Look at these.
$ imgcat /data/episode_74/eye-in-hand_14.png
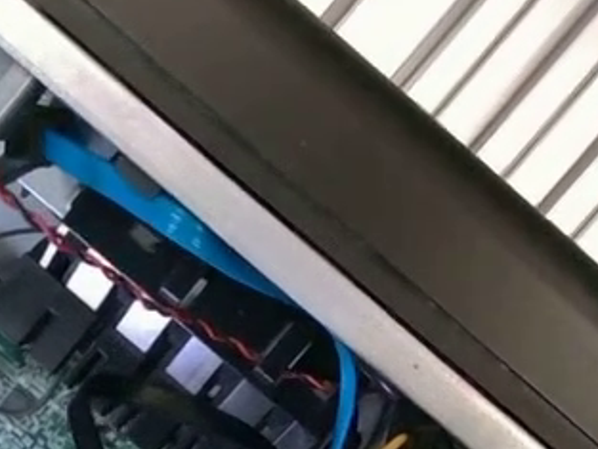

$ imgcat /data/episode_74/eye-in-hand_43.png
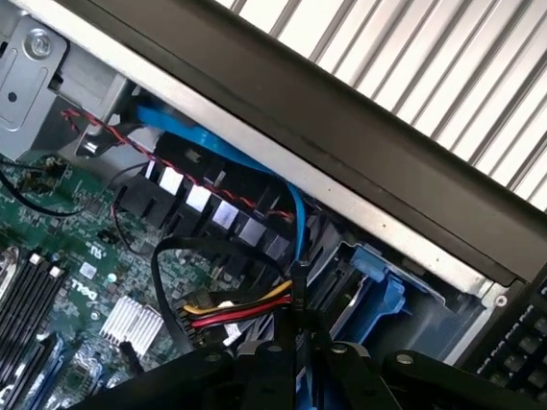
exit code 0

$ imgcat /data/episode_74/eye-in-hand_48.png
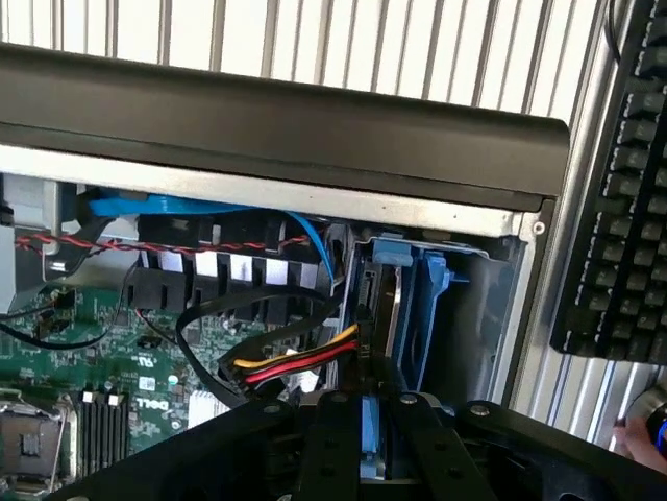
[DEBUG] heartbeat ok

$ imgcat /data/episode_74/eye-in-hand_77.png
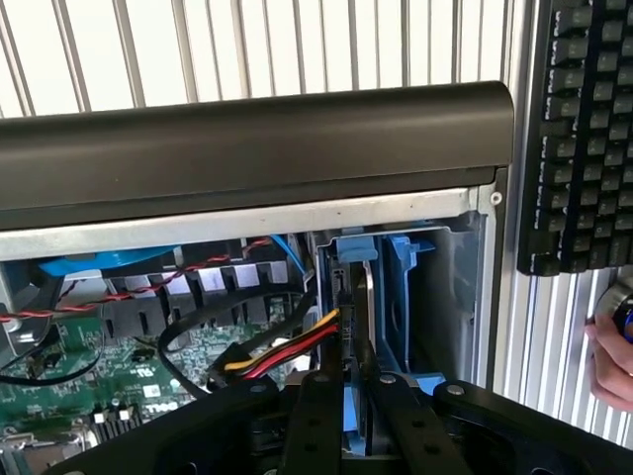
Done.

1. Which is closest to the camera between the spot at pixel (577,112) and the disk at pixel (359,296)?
disk at pixel (359,296)
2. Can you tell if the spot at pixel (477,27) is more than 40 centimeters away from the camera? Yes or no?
no
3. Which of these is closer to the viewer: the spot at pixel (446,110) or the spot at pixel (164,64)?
spot at pixel (446,110)
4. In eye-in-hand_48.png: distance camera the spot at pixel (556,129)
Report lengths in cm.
15.7
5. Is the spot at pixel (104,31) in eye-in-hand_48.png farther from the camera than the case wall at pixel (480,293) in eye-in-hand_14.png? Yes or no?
yes
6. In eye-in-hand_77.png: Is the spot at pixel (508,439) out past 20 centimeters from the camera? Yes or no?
no
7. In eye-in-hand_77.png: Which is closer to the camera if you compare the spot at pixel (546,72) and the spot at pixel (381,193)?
spot at pixel (381,193)
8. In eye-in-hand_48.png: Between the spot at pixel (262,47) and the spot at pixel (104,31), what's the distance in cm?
11.8
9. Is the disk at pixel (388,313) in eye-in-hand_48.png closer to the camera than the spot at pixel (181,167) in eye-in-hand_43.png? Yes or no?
yes
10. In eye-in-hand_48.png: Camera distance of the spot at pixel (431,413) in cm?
9.7
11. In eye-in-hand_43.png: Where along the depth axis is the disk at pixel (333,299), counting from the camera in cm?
18.9
